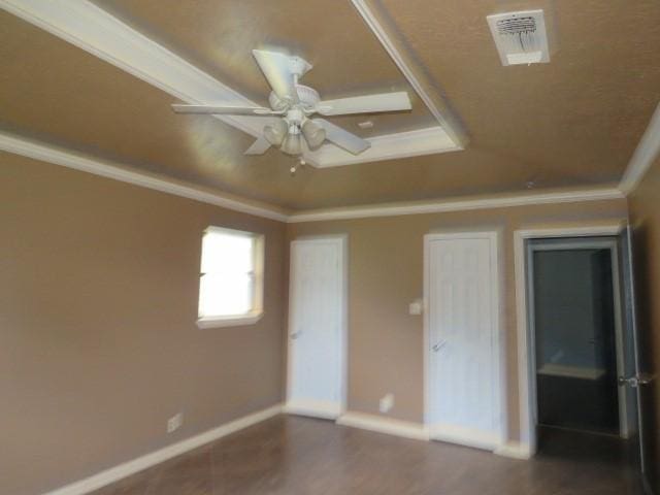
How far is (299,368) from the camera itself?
205 inches

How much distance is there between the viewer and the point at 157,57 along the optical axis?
2.35m

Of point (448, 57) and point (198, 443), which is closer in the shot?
point (448, 57)

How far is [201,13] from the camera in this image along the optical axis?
2.01 meters

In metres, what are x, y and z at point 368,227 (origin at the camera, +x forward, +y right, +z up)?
(5.00, 0.45, 0.23)

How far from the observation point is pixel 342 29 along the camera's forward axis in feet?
6.90

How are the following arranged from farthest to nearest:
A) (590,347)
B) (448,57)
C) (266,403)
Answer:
1. (590,347)
2. (266,403)
3. (448,57)

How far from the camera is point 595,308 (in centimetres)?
602

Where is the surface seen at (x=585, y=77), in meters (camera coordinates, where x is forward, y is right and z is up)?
(2.10, 1.24, 0.82)

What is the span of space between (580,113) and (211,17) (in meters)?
2.09

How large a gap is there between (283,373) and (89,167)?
3.20m

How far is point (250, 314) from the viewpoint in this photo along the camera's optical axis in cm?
495

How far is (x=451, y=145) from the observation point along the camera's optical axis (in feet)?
10.9

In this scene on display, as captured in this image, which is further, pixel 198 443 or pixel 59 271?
pixel 198 443

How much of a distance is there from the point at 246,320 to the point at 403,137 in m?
2.61

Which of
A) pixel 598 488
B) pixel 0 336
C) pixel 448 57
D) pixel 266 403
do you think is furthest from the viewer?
pixel 266 403

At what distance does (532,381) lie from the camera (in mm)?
4113

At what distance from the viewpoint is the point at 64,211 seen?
3135 millimetres

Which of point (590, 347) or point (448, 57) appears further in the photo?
point (590, 347)

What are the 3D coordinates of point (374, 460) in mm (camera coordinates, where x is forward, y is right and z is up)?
(3832, 397, -1886)

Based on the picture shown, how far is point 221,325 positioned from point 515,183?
314cm

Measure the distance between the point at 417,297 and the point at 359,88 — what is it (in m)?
2.58

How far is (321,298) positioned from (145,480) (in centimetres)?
255
